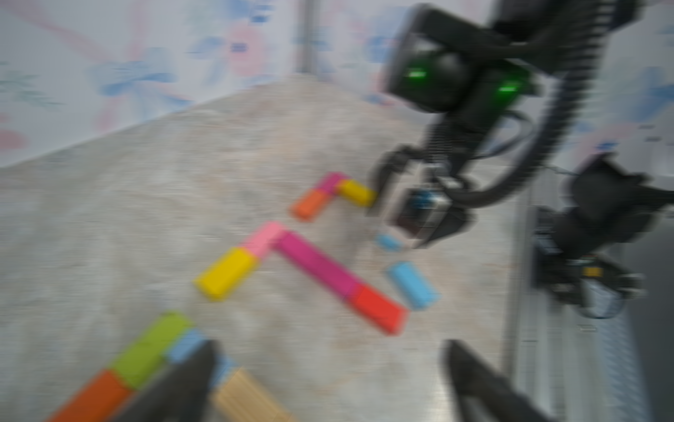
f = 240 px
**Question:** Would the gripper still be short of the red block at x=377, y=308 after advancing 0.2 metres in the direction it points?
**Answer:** no

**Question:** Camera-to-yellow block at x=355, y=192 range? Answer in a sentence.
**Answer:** It's roughly 0.407 metres from the lens.

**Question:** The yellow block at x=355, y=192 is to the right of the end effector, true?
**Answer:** yes

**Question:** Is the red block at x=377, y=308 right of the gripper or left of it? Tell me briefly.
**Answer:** Right, that's it.

